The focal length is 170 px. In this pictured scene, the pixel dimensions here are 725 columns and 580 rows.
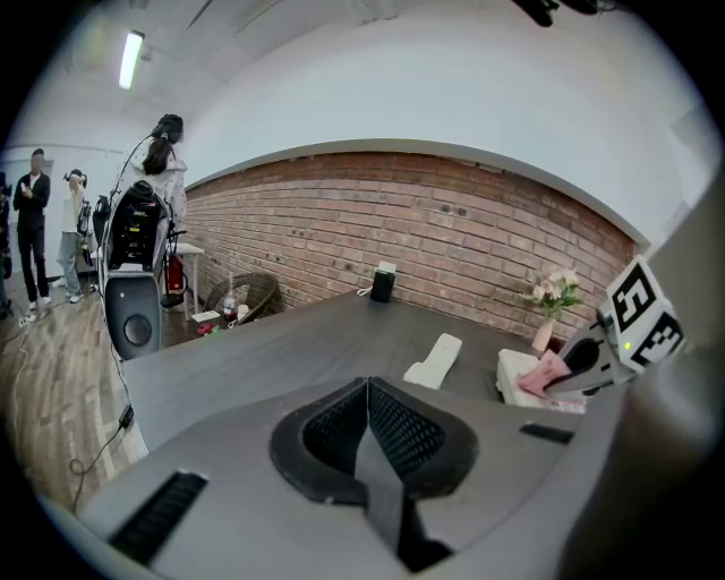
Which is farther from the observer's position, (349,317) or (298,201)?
(298,201)

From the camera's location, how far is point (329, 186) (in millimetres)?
828

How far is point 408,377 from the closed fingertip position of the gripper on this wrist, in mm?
119

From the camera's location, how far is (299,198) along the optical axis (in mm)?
905

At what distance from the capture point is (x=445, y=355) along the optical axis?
0.299 m

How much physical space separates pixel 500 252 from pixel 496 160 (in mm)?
374

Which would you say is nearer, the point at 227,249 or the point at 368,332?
the point at 368,332

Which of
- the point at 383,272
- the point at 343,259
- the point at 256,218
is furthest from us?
the point at 256,218

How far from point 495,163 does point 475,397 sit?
814mm

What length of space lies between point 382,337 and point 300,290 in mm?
730

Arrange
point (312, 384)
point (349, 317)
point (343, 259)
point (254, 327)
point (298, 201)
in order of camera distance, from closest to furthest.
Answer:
point (312, 384), point (254, 327), point (349, 317), point (343, 259), point (298, 201)

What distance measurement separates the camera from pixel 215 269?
135.0cm

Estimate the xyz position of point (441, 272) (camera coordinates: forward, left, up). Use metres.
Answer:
(0.698, -0.329, 0.083)

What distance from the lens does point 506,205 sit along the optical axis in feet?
1.821

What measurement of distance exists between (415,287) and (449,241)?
247mm

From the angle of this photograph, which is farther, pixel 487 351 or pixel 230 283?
pixel 230 283

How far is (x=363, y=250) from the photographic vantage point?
2.651ft

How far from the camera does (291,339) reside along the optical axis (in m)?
0.293

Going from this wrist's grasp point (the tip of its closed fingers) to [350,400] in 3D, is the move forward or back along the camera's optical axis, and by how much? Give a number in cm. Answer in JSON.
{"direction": "back", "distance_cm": 2.7}

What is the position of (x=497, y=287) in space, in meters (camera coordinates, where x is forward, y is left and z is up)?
(0.617, -0.563, 0.019)

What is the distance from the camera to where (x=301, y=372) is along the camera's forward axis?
221 mm

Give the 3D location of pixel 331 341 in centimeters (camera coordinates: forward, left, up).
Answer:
(32.1, 6.6, -9.8)

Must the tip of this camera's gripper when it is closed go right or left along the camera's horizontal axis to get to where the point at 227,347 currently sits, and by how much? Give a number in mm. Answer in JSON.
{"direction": "left", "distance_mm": 223}

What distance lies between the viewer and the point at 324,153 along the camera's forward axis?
31.80 inches

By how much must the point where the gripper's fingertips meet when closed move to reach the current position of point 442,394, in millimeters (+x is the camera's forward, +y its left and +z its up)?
(-36, -31, 1)

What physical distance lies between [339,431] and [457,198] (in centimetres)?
83.5

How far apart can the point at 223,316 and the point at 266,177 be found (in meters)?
0.996
